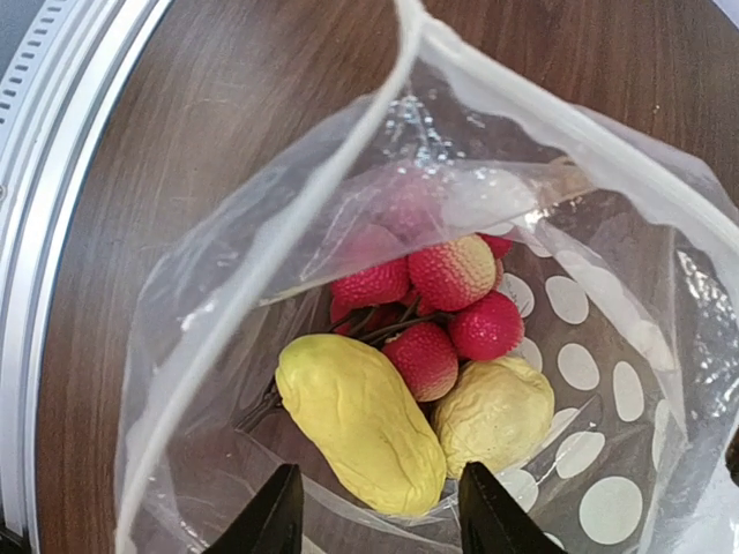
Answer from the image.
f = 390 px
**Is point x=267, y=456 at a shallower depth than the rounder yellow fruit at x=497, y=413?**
no

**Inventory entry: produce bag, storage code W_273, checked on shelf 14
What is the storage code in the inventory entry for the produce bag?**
W_273

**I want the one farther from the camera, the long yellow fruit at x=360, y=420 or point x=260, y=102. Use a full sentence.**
Between the long yellow fruit at x=360, y=420 and point x=260, y=102, the greater distance from the camera belongs to point x=260, y=102.

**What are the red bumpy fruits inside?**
A clear plastic bag

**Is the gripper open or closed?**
Open

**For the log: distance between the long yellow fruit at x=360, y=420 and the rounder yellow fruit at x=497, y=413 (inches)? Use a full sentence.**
The Euclidean distance from the long yellow fruit at x=360, y=420 to the rounder yellow fruit at x=497, y=413 measures 3.1 in.

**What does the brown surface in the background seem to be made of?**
It seems to be made of wood or a wood-look material.

